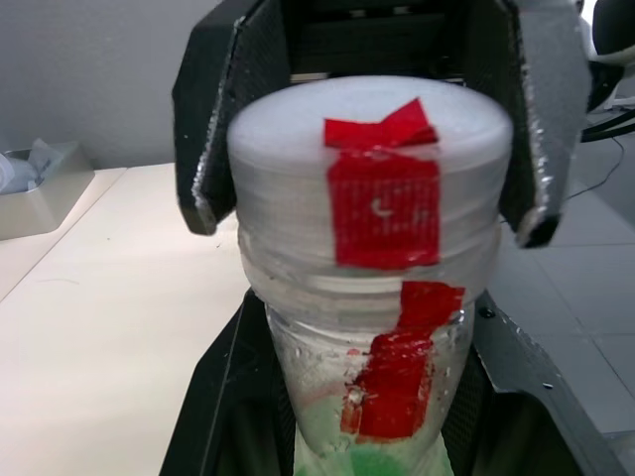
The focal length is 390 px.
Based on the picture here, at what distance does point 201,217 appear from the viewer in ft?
0.18

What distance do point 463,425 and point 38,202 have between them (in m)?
0.50

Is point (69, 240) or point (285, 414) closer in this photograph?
point (285, 414)

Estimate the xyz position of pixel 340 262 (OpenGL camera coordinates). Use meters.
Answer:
(0.003, -0.003, -0.050)

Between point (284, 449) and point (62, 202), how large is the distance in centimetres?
51.7

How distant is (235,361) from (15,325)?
13.88 inches

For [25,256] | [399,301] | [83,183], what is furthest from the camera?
[83,183]

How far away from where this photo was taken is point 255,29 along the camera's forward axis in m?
0.06

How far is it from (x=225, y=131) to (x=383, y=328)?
0.04 meters

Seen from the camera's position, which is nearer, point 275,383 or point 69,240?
point 275,383

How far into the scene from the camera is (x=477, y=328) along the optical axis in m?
0.06

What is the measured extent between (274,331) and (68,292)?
365 mm

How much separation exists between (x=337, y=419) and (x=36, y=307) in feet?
1.22

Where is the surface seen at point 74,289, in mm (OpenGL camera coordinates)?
(-220, -47, -353)

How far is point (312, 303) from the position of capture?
2.09 inches

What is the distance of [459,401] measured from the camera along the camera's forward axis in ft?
0.21

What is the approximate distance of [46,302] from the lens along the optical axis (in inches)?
13.39

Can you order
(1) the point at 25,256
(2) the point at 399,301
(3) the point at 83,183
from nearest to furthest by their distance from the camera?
1. (2) the point at 399,301
2. (1) the point at 25,256
3. (3) the point at 83,183

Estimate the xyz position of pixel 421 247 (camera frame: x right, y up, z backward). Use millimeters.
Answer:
(13, -1, -50)

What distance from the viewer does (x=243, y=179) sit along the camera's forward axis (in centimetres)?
5.3

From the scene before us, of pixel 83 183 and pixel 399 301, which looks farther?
pixel 83 183

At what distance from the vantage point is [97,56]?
57.1 cm

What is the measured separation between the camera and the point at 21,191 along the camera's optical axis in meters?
0.42
